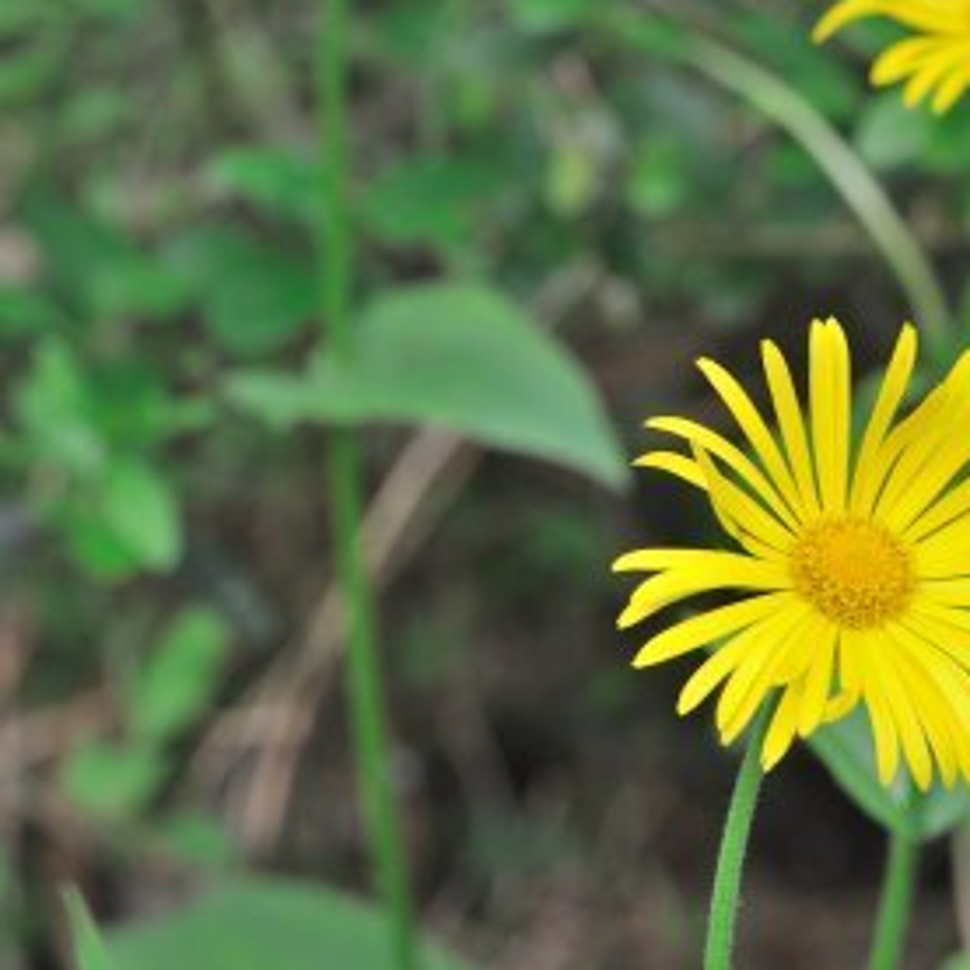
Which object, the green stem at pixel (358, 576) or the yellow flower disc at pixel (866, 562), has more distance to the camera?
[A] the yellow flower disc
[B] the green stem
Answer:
[B]
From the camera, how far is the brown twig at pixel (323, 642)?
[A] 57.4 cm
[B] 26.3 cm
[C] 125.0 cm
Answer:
[A]
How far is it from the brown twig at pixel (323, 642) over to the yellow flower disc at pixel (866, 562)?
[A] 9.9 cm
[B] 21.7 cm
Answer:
[B]
